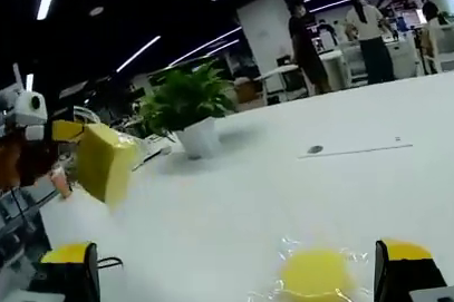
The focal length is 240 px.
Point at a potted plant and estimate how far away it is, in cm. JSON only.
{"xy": [190, 101], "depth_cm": 78.3}
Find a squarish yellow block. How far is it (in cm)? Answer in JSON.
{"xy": [106, 163], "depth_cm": 24.8}
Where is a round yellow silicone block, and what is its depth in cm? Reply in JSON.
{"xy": [315, 282], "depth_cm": 20.1}
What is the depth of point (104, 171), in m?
0.25
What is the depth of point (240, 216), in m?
0.43
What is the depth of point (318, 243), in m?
0.30
